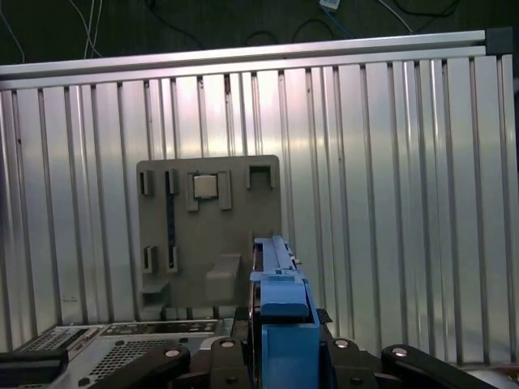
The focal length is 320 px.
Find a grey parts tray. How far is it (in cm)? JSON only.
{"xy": [204, 207], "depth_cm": 46.6}
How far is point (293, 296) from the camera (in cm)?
12.4
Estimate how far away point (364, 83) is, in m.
0.473
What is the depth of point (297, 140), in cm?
47.2
